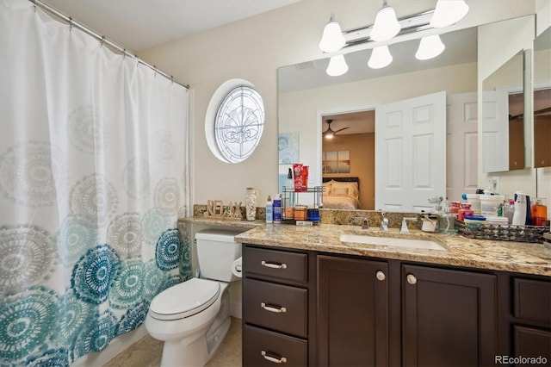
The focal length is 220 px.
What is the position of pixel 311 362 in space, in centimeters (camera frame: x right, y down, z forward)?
(18, 88, 110)

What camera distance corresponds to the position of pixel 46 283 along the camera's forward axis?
113 cm

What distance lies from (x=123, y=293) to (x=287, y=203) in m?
1.29

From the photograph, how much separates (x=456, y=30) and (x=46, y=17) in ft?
7.49

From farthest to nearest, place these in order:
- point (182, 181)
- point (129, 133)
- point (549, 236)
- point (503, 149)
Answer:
point (182, 181) > point (129, 133) > point (503, 149) > point (549, 236)

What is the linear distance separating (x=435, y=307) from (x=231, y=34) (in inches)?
91.8

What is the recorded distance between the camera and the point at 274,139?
71.5 inches

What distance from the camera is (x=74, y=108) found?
50.1 inches

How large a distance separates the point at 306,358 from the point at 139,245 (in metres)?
1.33

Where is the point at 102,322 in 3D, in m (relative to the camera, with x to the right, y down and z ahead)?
(-1.07, 0.86, 1.38)

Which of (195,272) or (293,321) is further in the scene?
(195,272)

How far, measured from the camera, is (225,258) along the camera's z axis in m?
1.69

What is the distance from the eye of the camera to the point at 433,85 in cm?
137

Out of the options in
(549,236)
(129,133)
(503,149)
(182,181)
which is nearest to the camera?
(549,236)

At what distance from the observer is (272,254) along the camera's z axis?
1.18 meters

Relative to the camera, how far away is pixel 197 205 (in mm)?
2115

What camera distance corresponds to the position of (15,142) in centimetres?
104

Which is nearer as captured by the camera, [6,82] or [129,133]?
[6,82]

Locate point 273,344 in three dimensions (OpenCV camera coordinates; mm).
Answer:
(-11, 841, 1170)

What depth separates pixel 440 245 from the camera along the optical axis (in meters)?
1.18

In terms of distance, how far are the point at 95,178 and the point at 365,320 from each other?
1679 mm

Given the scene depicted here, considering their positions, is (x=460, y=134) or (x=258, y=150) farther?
(x=258, y=150)

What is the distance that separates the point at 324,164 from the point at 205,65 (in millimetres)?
1455
